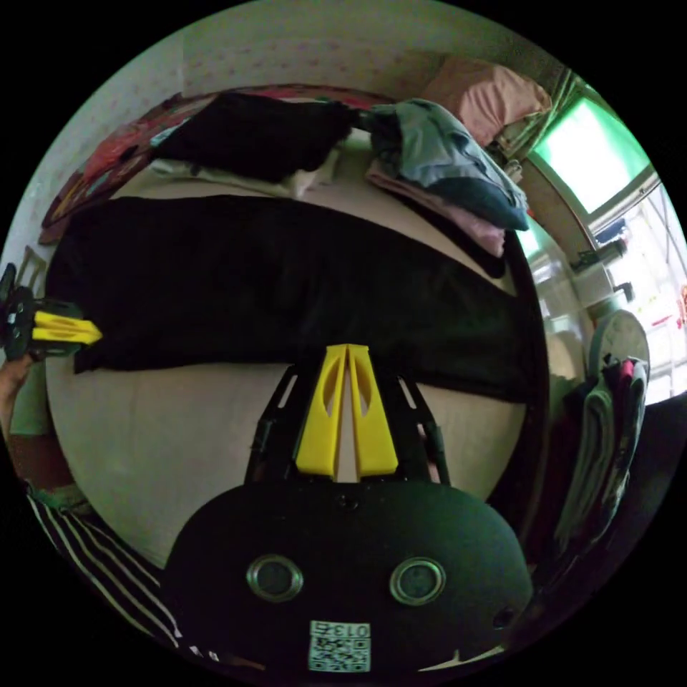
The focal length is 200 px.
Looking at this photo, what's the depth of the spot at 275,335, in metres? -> 0.21 metres.
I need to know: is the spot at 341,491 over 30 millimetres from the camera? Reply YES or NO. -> YES.
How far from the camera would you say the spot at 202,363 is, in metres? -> 0.20 metres.
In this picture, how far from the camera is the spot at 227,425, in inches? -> 8 inches.
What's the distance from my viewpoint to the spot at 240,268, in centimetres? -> 21 centimetres.
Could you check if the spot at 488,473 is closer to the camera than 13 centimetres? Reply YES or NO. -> NO.
